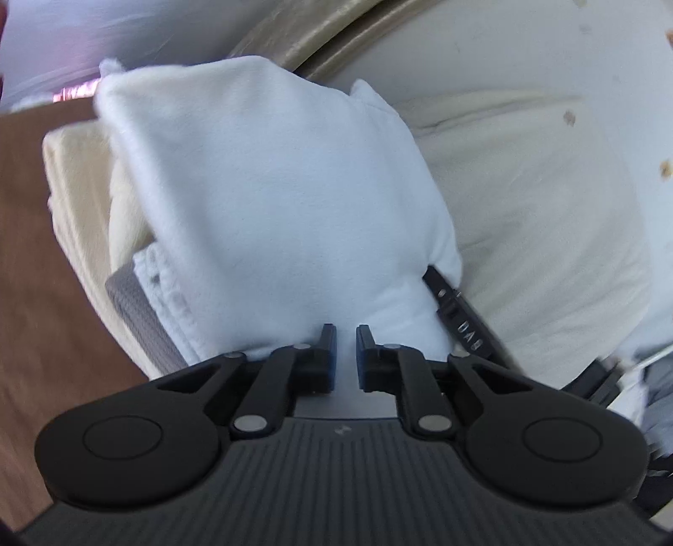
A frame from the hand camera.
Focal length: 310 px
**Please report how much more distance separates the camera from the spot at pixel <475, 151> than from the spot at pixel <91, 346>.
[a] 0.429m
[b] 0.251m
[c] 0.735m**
a

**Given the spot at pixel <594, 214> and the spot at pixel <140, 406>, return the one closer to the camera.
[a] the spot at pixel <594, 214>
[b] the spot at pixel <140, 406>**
b

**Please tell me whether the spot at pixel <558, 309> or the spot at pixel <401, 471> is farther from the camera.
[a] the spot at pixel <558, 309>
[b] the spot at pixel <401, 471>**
a

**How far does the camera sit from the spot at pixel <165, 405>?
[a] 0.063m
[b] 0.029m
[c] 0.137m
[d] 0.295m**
a

